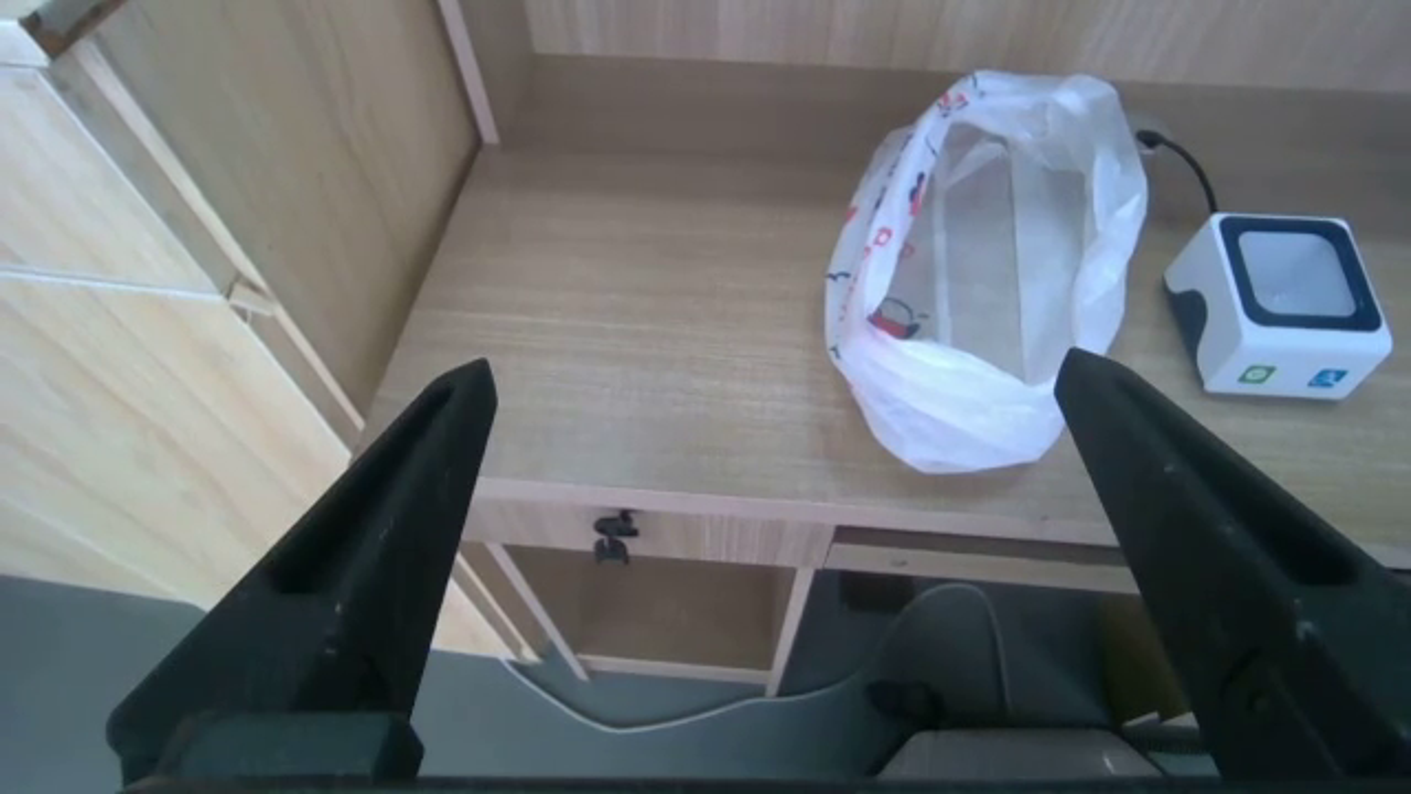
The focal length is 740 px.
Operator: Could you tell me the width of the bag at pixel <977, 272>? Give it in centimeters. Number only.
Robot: 19.2
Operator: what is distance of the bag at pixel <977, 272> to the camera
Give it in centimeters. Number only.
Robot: 56.3
